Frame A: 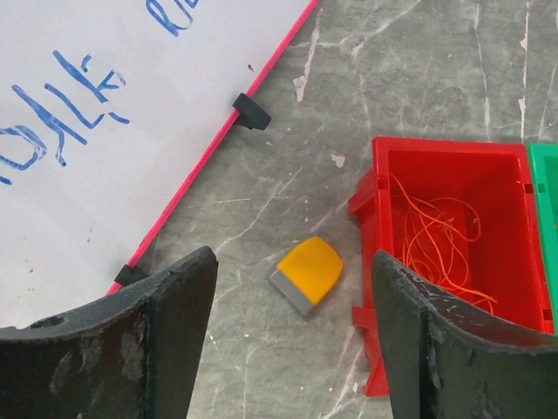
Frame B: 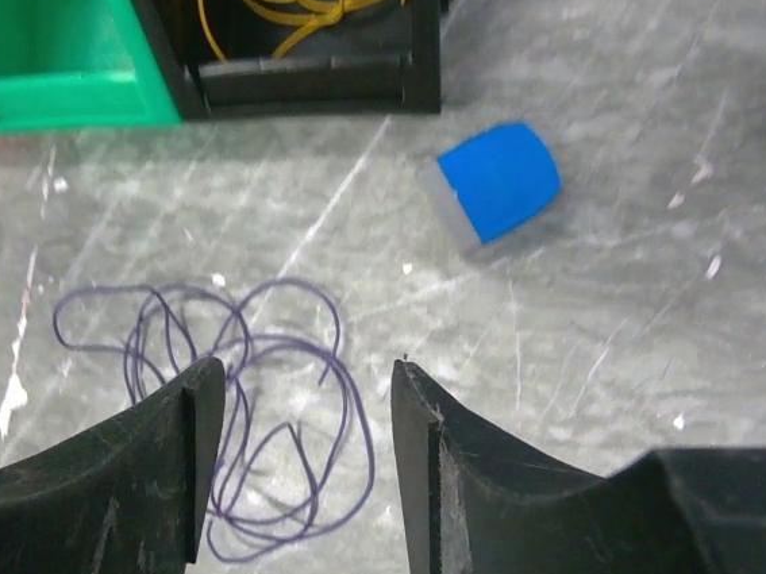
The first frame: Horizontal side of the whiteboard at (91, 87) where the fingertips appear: right
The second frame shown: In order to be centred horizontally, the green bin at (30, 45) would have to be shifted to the right.
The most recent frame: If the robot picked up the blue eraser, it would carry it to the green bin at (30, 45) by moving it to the left in the frame.
